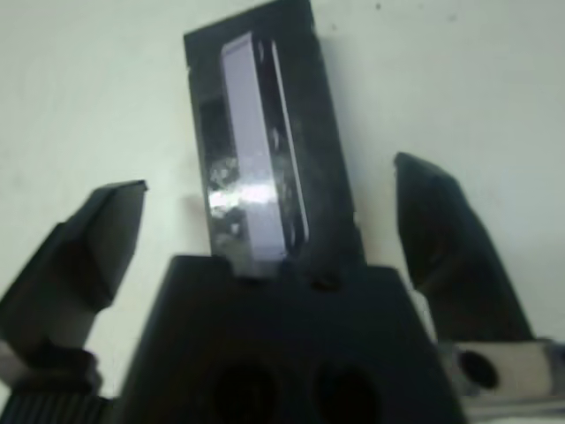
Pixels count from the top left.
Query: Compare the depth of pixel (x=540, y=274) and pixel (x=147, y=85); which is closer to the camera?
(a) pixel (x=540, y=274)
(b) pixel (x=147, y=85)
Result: (a)
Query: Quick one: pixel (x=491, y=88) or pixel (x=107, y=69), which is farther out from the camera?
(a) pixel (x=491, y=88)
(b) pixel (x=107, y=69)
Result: (b)
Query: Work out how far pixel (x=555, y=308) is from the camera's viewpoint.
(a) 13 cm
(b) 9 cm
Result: (b)
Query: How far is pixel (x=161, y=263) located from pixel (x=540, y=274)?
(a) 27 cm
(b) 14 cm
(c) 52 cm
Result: (b)
